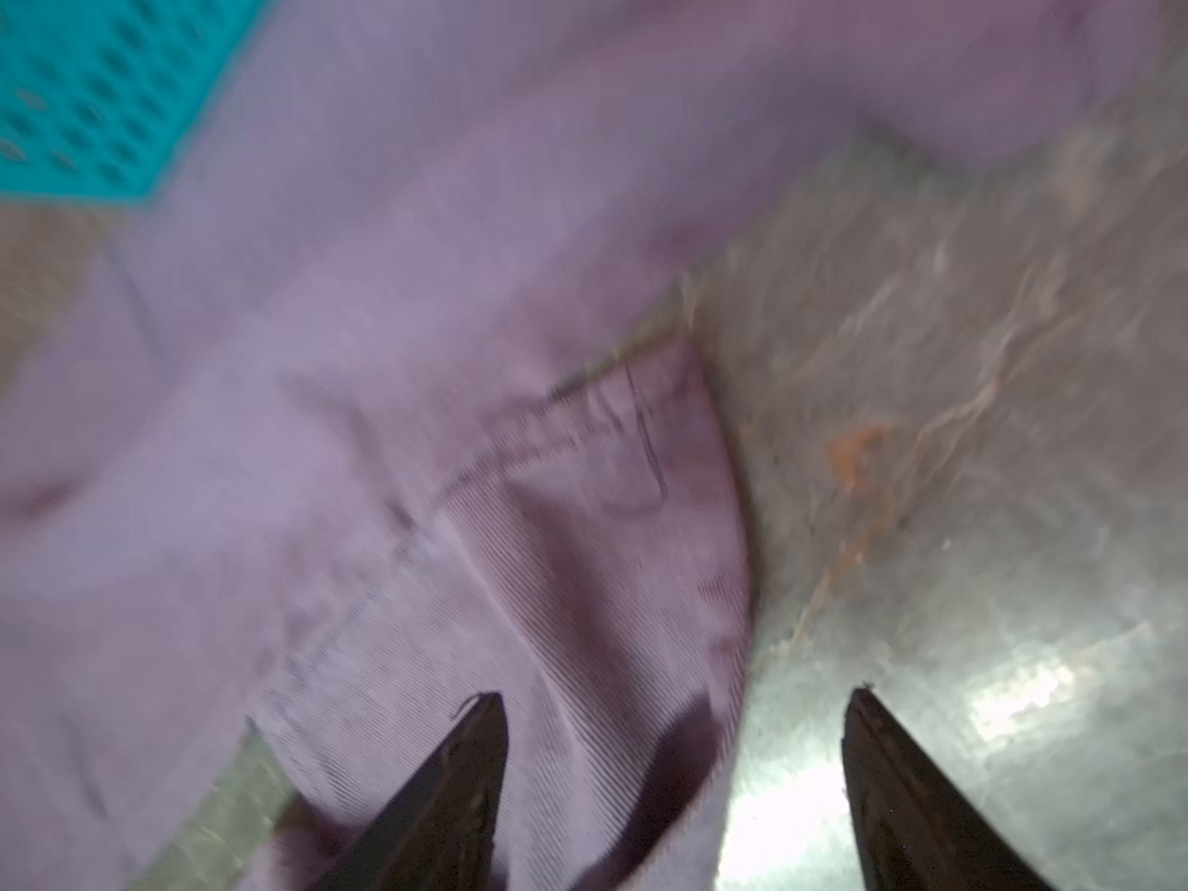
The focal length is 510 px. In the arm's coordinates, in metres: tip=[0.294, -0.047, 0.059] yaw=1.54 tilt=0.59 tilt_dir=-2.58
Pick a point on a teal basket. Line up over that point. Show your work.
Teal basket: pixel (84, 79)
Where the gripper would land: (729, 643)
Gap right in the image ≈ -0.210 m
Gap up in the image ≈ 0.164 m
Image right, in the arm's axes = (cos(yaw), sin(yaw)) = (cos(1.54), sin(1.54)) = (0.031, 1.000)
Image up, in the arm's axes = (-sin(yaw), cos(yaw)) = (-1.000, 0.031)
Move = gap right · image right + gap up · image up = -0.210 · (0.031, 1.000) + 0.164 · (-1.000, 0.031) = (-0.171, -0.205) m
Target = tip + move = (0.294, -0.047) + (-0.171, -0.205) = (0.123, -0.252) m
Distance to move = √((-0.171)² + (-0.205)²) = 0.267 m
Lined up before moving (within 0.02 m)? 0.267 ≥ 0.02, so no
